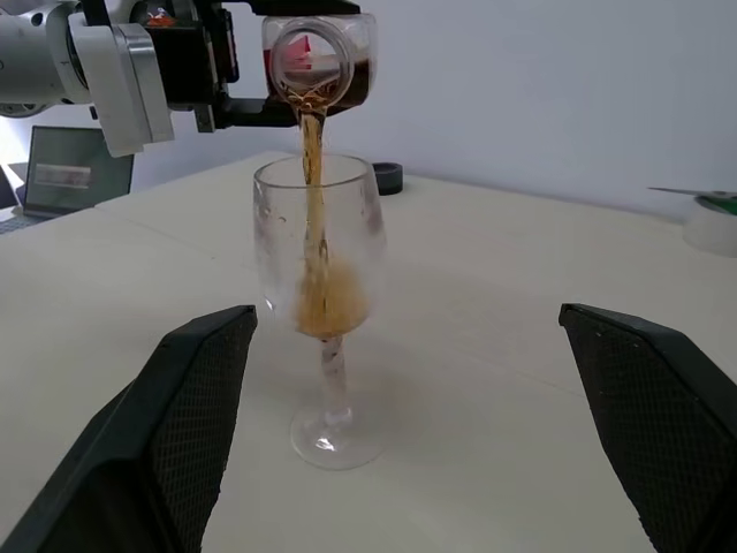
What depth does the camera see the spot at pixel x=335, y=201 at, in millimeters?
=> That's 214 millimeters.
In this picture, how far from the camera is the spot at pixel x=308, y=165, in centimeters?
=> I'd say 22.9 centimeters.
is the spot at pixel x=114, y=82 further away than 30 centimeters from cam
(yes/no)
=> No.
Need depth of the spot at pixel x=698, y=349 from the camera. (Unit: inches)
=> 2.9 inches or so.
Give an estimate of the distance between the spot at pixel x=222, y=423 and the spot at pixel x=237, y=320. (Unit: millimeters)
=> Around 21 millimeters.
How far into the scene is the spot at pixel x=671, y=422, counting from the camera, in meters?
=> It's roughly 0.067 meters from the lens.
